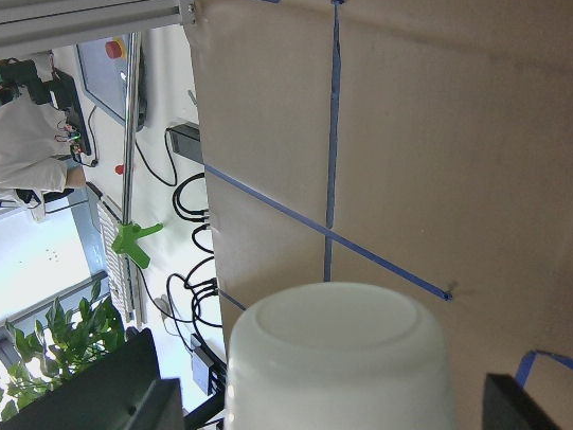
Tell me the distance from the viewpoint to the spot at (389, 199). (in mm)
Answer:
486 mm
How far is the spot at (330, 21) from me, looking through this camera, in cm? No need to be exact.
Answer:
45 cm
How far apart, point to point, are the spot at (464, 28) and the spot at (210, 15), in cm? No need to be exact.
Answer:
31 cm
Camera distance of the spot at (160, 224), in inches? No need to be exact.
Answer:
42 in
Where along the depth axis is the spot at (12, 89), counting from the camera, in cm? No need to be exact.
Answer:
113 cm
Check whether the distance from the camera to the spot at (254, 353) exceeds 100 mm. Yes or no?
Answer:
Yes
